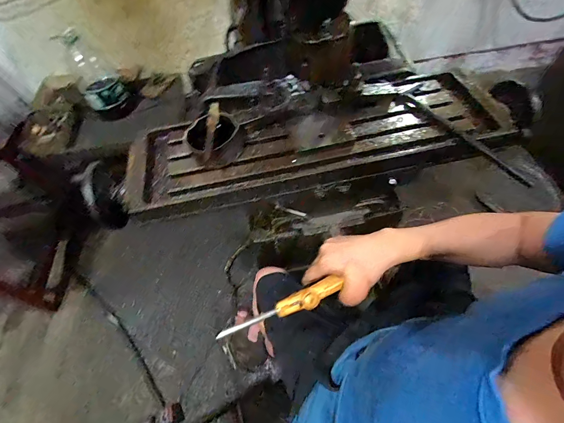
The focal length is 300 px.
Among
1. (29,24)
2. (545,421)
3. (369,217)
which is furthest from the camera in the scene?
(29,24)

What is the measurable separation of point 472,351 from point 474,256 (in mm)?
205

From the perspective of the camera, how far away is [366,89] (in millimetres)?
658

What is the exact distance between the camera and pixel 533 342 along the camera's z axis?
0.20 metres

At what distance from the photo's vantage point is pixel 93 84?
50.71 inches

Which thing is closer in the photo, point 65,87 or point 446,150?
point 446,150

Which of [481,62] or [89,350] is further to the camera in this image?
[481,62]

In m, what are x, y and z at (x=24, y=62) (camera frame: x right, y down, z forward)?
(-1.328, -0.767, 1.531)

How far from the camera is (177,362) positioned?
1.25 metres

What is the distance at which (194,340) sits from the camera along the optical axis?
129.1 cm

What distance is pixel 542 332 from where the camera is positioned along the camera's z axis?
0.20 metres

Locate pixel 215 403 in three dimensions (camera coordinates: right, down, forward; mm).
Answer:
(-259, 749, 1161)

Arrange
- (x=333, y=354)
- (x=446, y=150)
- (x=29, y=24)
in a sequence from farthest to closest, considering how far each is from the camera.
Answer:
(x=29, y=24)
(x=446, y=150)
(x=333, y=354)

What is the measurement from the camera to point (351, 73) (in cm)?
62.2

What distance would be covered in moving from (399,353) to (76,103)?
174.5 cm

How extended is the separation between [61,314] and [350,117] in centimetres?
151.5

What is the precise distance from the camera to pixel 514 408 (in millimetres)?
176

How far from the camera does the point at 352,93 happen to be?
2.175 ft

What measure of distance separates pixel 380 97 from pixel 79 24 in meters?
1.63

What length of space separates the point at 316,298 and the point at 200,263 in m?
1.18

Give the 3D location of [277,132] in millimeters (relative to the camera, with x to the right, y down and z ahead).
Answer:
(-11, -177, 669)

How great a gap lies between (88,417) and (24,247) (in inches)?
38.57

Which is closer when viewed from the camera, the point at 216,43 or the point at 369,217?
the point at 369,217
